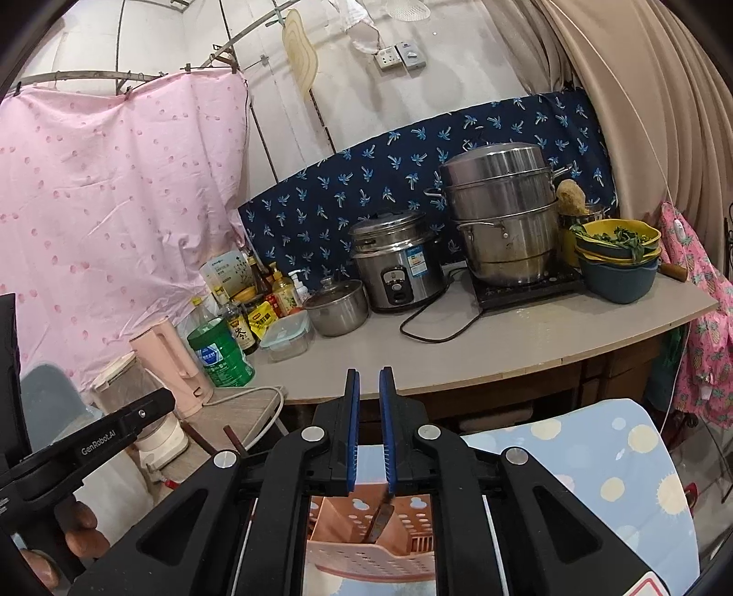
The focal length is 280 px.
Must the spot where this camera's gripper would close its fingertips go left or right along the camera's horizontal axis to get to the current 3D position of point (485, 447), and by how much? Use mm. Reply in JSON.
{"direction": "right", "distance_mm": 167}

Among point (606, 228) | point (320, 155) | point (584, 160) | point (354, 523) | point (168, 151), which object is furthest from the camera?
point (320, 155)

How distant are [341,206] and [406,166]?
273 mm

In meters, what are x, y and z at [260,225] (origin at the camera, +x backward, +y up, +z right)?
(-1.090, 0.342, -0.449)

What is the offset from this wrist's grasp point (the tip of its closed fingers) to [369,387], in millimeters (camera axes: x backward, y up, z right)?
(-408, -117, 0)

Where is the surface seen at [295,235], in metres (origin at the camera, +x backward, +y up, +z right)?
(-1.082, 0.287, -0.289)

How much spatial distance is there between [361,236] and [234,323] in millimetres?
494

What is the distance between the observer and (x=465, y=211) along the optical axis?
58.9 cm

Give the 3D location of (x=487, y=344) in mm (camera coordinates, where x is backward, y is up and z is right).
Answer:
(-523, -72, 235)

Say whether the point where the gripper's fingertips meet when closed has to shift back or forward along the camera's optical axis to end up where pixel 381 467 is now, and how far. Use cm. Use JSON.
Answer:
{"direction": "forward", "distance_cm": 25.4}

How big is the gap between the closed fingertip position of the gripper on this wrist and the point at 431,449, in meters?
0.06

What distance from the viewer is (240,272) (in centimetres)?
105.8

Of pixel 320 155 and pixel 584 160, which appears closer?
pixel 584 160

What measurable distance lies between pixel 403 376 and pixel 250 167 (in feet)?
3.60

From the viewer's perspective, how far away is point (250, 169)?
42.40 inches

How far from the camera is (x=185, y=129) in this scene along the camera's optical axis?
0.72 meters

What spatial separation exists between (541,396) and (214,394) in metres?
0.82

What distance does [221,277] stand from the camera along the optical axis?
0.96 meters

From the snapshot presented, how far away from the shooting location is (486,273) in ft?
2.09

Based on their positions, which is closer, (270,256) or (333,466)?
(333,466)

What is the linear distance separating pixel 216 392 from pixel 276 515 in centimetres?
73.6

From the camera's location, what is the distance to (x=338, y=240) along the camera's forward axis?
3.455 ft

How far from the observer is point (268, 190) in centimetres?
100.3

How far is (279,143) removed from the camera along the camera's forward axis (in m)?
1.01

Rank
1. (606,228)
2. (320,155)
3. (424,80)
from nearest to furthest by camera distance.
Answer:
(606,228) → (424,80) → (320,155)

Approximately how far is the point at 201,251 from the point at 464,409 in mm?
1003

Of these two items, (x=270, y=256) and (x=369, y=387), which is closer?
(x=369, y=387)
